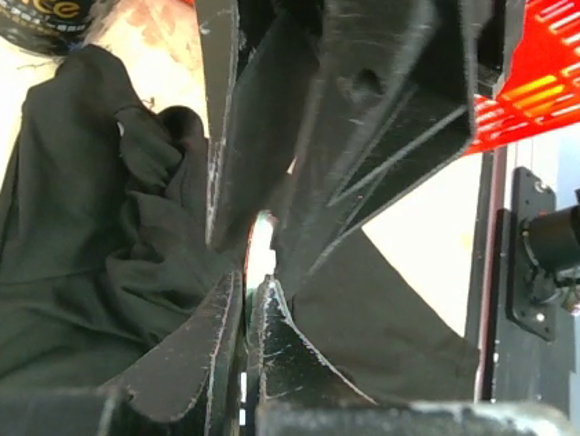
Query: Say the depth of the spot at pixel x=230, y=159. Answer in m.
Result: Roughly 0.154 meters.
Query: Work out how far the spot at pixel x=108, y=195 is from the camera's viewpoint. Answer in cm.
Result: 33.2 centimeters.
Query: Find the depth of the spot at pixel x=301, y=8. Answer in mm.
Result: The depth is 146 millimeters.
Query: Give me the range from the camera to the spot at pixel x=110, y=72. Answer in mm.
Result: It's 351 millimeters away.
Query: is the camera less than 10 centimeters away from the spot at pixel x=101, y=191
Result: no
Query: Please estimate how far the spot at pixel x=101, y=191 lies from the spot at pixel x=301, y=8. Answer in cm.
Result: Roughly 22.4 centimeters.
